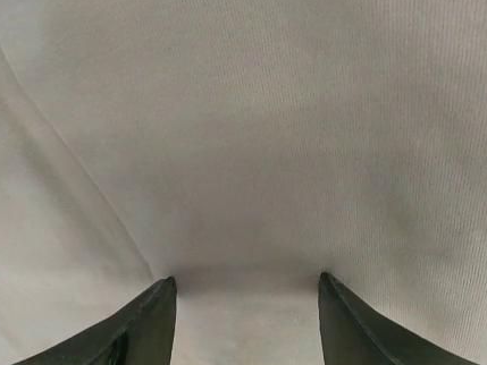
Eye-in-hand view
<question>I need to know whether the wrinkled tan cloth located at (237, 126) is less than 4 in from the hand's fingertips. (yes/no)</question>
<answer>yes</answer>
